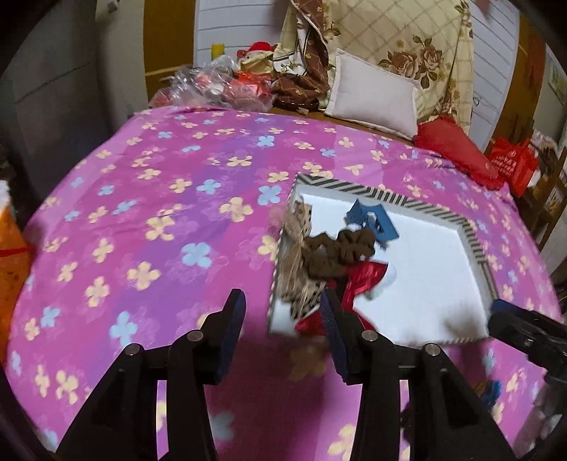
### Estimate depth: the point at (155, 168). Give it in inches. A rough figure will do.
~14in

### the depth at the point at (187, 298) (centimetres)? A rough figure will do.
~21cm

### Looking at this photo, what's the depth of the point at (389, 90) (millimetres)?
~681mm

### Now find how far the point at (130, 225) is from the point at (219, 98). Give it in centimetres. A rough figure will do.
~65cm

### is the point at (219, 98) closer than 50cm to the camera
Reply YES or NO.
NO

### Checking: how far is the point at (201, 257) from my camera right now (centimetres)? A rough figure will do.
~24cm

